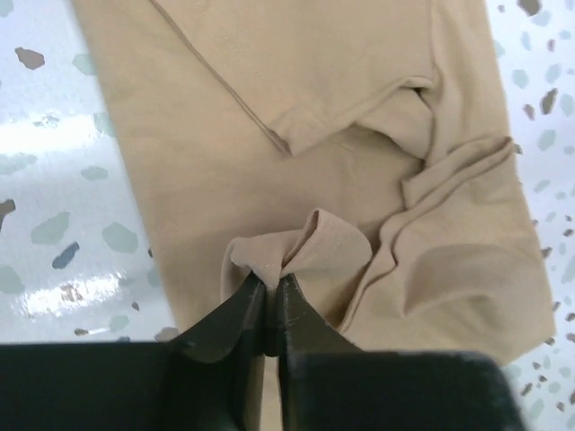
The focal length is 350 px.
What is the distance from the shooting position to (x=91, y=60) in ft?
0.54

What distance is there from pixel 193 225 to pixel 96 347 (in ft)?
0.50

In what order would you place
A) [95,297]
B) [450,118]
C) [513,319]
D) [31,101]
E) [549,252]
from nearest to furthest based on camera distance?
[31,101] < [95,297] < [450,118] < [513,319] < [549,252]

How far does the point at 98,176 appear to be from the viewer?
6.84 inches

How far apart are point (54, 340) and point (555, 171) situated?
14.06 inches

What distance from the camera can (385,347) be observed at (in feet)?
0.74

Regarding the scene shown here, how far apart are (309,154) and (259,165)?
29 mm

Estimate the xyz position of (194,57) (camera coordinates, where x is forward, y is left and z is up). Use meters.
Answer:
(0.173, 0.049, 0.080)

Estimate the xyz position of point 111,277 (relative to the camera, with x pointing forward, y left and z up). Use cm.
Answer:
(18.3, 9.6, -3.1)

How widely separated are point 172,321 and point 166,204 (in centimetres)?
6.9

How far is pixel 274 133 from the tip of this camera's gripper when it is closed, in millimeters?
79

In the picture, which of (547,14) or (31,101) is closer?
(31,101)

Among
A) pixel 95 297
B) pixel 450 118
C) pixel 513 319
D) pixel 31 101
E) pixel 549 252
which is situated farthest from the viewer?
pixel 549 252

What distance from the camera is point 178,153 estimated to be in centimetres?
17.5

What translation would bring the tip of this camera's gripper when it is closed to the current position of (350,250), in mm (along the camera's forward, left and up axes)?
(31, -37, 8)

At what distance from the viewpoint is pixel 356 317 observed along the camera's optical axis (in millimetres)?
209

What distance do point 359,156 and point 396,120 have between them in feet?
0.10

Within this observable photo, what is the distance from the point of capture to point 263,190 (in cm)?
19.2

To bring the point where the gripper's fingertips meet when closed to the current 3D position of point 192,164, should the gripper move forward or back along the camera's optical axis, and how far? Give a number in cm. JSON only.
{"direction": "forward", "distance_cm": 2.9}

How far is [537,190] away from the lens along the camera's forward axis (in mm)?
269

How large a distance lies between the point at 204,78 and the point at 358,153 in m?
0.10

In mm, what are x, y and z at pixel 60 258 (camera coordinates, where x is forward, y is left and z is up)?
(174, 117, -20)

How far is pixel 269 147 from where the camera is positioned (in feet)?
0.62

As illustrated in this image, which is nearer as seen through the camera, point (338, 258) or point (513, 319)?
point (338, 258)

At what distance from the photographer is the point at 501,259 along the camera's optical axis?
0.24 m

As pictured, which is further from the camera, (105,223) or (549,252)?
(549,252)

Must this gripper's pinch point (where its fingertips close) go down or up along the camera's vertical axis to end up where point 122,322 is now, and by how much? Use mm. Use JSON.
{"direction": "down", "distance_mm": 32}
